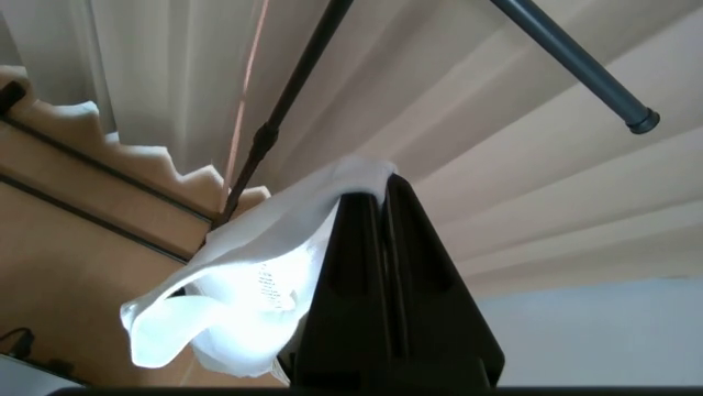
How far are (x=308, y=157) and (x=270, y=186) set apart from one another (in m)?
0.345

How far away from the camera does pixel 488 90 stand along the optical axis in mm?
626

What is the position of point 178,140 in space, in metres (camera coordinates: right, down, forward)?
(-0.541, -0.188, 1.124)

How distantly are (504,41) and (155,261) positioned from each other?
1.172m

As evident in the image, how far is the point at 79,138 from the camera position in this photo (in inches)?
46.72

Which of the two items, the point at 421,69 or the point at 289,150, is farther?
the point at 289,150

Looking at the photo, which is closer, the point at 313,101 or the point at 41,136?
the point at 313,101

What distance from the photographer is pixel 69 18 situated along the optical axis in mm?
862

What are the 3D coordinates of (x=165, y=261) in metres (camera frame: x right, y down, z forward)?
(-0.616, 0.205, 1.188)

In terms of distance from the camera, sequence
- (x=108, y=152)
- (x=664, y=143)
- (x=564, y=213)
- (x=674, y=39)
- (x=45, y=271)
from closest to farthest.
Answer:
(x=674, y=39) < (x=664, y=143) < (x=564, y=213) < (x=45, y=271) < (x=108, y=152)

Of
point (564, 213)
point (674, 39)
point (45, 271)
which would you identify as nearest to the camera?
point (674, 39)

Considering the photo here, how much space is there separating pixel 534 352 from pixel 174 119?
129.2cm

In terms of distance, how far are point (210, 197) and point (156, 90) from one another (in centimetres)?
46.6

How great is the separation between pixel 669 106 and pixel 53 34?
1318 millimetres

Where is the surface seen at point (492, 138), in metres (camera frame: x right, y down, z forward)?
(0.277, -0.120, 0.693)

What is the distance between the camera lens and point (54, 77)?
1.036 m

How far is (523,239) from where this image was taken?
981 millimetres

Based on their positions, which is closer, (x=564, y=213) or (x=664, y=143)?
(x=664, y=143)

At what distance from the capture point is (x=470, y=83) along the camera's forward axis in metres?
0.621

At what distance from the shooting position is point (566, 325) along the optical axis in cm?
103.4

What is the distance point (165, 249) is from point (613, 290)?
1.357 metres

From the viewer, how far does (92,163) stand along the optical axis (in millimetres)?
1175

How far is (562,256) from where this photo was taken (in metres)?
0.993
